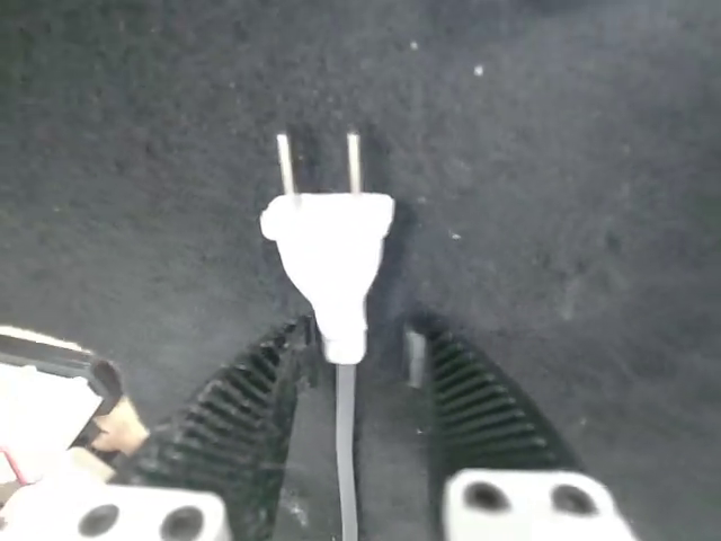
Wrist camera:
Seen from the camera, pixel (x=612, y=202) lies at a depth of 9.8 centimeters.
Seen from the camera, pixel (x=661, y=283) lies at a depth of 10.4 centimeters.
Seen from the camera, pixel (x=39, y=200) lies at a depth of 11.5 centimeters.
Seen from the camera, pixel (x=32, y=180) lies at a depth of 11.2 centimeters.
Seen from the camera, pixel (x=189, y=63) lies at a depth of 9.5 centimeters.
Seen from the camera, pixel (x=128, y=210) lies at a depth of 11.3 centimeters.
